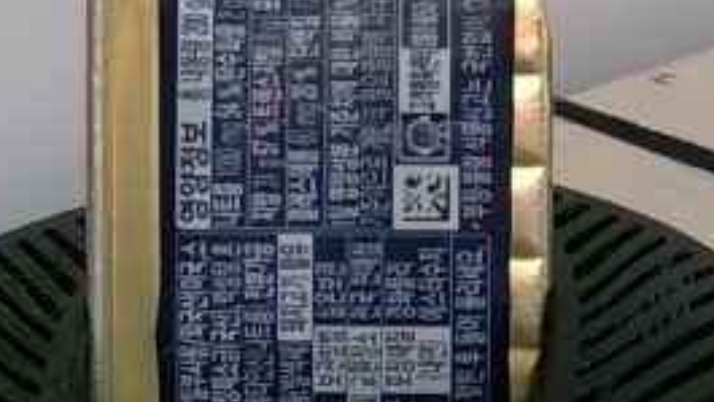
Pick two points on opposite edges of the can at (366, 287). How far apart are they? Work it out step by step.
Real span ≈ 4.5 cm
Endpoints: (90, 287), (548, 287)
Span in the image = 548 - 90 = 458 px
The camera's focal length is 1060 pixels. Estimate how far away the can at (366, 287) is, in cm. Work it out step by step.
Distance from the camera = focal length * real span / span in the image = 1060 * 4.5 / 458 = 10.4 cm
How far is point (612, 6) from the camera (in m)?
0.728
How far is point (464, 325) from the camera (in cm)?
10.3
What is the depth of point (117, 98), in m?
0.102
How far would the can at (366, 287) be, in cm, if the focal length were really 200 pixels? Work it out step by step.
Distance from the camera = focal length * real span / span in the image = 200 * 4.5 / 458 = 2.0 cm
